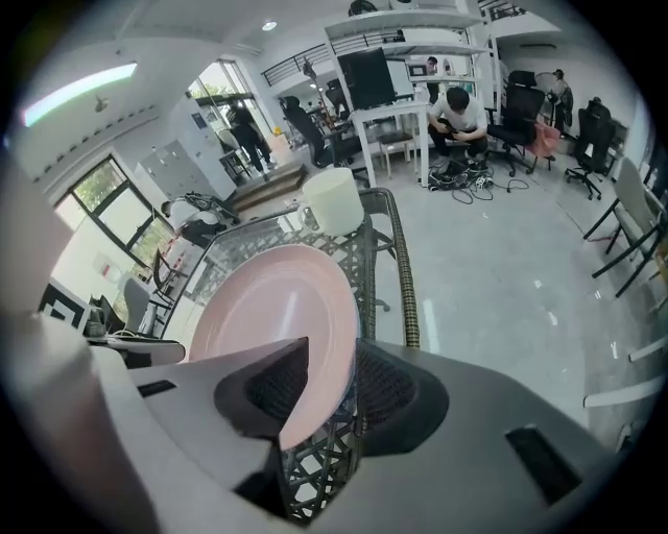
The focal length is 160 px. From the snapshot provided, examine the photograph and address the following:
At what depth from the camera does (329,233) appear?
0.867ft

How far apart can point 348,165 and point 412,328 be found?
1.892 m

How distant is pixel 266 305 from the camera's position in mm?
169

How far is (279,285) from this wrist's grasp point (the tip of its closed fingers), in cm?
9.1

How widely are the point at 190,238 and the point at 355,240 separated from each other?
242.5cm

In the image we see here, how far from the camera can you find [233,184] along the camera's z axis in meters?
2.837

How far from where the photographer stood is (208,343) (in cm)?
14.9

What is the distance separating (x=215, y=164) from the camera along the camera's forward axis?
242.6 centimetres

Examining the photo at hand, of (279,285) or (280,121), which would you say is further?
(280,121)

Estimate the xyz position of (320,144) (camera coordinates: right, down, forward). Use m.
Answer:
(-0.140, -1.275, 1.439)

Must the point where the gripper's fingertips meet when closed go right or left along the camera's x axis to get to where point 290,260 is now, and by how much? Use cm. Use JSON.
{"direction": "left", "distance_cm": 4.1}

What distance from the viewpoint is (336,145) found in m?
1.252

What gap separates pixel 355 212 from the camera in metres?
0.245

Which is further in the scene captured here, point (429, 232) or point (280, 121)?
point (280, 121)

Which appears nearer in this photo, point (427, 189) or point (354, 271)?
point (354, 271)

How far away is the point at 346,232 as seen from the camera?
26.1cm

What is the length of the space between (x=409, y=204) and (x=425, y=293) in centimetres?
79.9

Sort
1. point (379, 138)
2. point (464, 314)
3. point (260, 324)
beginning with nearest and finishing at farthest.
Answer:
point (260, 324) → point (464, 314) → point (379, 138)

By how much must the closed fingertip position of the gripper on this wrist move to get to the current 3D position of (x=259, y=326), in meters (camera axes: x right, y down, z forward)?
(-0.076, 0.017, 0.052)

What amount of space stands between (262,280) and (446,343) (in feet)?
2.743

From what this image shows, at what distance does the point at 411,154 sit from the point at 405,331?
91.85 inches

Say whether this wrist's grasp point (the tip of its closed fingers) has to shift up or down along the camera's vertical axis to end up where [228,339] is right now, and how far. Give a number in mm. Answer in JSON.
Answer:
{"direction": "down", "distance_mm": 36}

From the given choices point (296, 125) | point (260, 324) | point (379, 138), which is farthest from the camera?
point (379, 138)

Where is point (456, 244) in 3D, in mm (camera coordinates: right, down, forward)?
(793, -127, 869)

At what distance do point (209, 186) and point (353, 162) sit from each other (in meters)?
2.733

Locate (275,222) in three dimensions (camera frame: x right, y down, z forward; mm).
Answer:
(-159, -112, 403)

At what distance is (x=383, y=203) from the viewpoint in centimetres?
29.4
